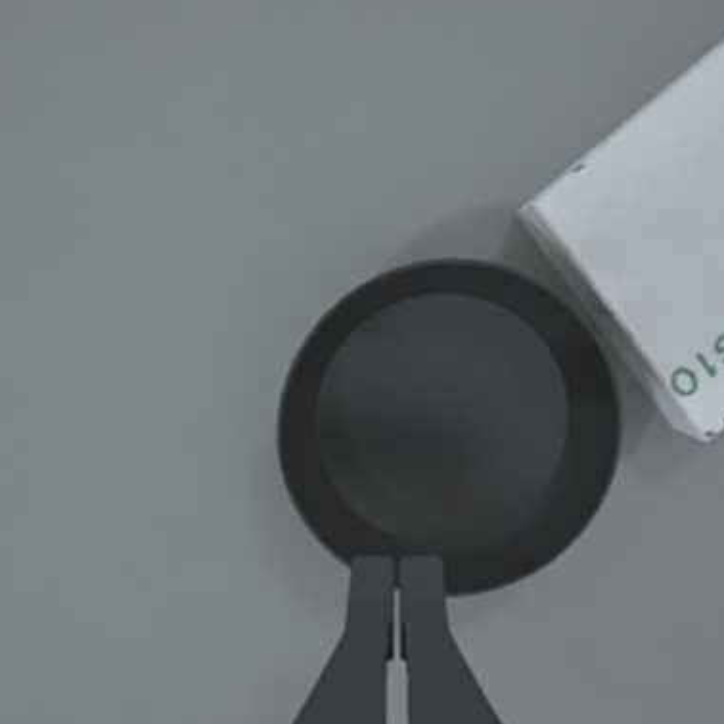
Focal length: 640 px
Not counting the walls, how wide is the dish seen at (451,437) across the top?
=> 0.081 metres
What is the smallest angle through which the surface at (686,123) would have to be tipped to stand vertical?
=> 90 degrees
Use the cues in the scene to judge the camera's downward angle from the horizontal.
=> 84 degrees
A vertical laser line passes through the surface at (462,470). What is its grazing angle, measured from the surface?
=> 90 degrees
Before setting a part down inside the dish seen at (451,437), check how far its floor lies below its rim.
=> 0.016 metres
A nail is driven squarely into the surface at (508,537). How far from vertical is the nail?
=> 55 degrees
